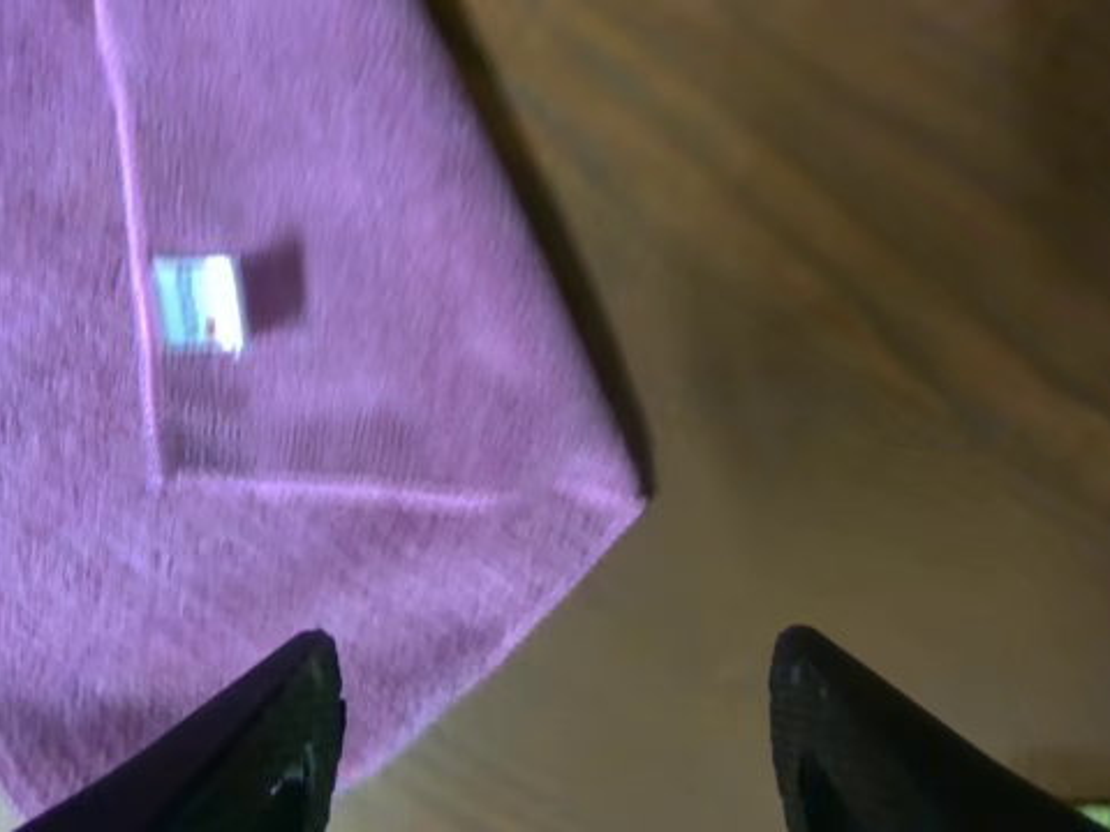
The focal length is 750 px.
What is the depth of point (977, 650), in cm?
20.3
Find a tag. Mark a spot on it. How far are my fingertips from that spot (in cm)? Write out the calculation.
Where the fingertips would meet: pixel (544, 688), depth ≈ 9.5 cm
Tag: pixel (200, 287), depth ≈ 19.0 cm
Ahead = object depth − fingertip depth = 19.0 − 9.5 = 9.5 cm
Right of the fingertips ≈ -8.8 cm
Down from the fingertips ≈ -6.7 cm
Distance = √(ahead² + right² + down²) = √(9.5² + (-8.8)² + (-6.7)²) = 14.6 cm
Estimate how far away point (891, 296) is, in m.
0.188
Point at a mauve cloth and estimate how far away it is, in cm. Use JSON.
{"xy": [86, 535], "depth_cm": 20.3}
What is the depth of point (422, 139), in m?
0.179
